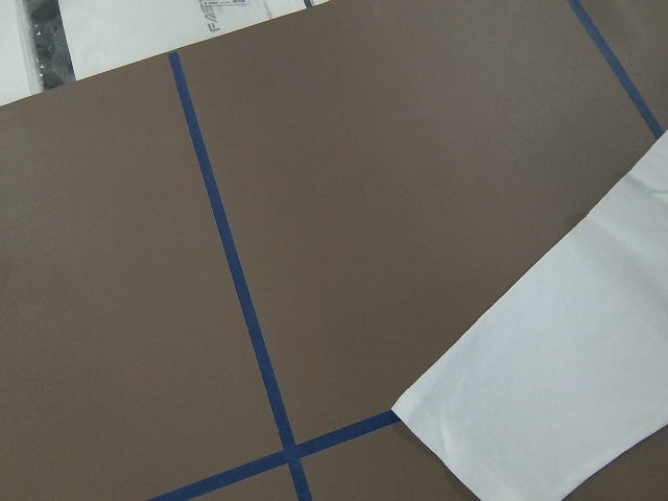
At what distance from the camera does the point at (69, 385) appear, in mm?
393mm
Estimate how far from the lens the point at (6, 378) is. Give it in mm.
397mm
Please give distance of the point at (596, 149) from the point at (450, 385). Give it in mm.
252mm
Give me the depth of the point at (450, 385). Give it in mm.
382mm
